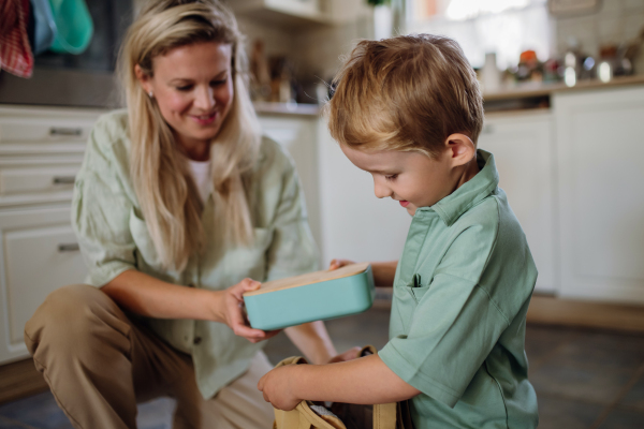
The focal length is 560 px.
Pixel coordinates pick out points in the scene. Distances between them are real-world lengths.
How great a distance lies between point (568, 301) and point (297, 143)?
146 cm

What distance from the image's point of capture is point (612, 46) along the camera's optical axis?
2.69m

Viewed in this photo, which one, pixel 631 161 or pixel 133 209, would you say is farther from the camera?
pixel 631 161

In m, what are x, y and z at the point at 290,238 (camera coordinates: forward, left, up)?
(1.24, 0.07, -0.05)

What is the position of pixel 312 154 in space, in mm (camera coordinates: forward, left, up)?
(2959, 48, 316)

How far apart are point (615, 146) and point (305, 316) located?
6.51 ft

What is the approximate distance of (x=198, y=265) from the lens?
1174mm

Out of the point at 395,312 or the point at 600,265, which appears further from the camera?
the point at 600,265

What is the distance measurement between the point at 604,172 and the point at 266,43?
2.14 m

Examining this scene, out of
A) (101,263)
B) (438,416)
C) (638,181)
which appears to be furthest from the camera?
(638,181)

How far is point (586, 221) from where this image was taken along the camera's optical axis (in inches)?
94.2

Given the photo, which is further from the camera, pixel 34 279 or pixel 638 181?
pixel 638 181

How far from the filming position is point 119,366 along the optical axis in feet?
3.06

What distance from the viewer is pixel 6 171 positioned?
1736 millimetres

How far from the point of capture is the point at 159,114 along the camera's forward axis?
116 centimetres

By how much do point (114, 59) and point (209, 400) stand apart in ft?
5.18

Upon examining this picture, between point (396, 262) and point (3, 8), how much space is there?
1.51 meters

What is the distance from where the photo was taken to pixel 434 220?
0.78 meters

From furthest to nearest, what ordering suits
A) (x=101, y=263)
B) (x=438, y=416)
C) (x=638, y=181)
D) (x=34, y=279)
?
(x=638, y=181), (x=34, y=279), (x=101, y=263), (x=438, y=416)

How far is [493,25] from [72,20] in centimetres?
226

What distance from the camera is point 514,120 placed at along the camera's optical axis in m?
2.53

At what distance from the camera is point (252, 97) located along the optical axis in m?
2.88

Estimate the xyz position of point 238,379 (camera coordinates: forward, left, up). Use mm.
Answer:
(1163, 173, -343)
